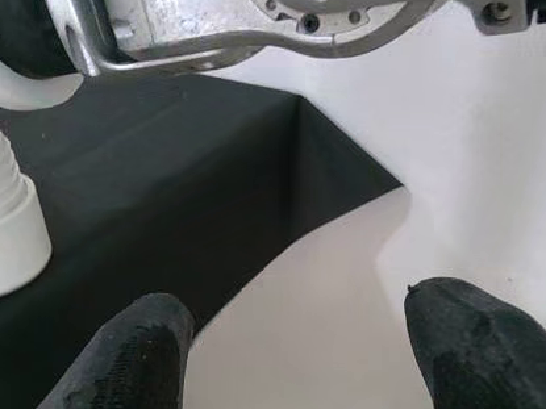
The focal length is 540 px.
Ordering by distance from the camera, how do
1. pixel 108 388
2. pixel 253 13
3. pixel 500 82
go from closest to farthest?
pixel 108 388, pixel 253 13, pixel 500 82

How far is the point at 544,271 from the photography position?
42.2cm

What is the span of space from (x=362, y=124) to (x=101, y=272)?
24.3 centimetres

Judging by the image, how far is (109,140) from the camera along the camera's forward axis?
403mm

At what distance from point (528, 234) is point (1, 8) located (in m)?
0.387

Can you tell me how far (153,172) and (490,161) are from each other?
24.6cm

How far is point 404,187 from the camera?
454 millimetres

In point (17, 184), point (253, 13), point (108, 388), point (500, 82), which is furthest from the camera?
point (500, 82)

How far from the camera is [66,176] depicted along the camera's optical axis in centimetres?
36.1

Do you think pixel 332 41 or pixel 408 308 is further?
pixel 332 41

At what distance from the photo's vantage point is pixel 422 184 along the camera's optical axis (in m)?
0.445

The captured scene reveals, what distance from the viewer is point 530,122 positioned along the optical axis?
0.377 meters

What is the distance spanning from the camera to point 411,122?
1.391ft

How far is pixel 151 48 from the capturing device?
5.85 inches

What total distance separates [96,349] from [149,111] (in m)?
0.388

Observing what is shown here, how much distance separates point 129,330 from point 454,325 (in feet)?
0.161

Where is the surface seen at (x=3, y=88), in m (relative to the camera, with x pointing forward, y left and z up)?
(0.168, 0.083, 0.035)

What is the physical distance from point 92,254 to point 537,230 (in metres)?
0.322

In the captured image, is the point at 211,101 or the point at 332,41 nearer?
the point at 332,41

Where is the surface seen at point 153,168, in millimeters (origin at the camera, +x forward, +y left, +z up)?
(373, 82, 24)

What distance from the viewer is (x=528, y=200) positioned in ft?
1.323

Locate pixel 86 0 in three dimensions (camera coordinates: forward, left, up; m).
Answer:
(0.142, 0.048, 0.052)

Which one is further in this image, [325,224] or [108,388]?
[325,224]
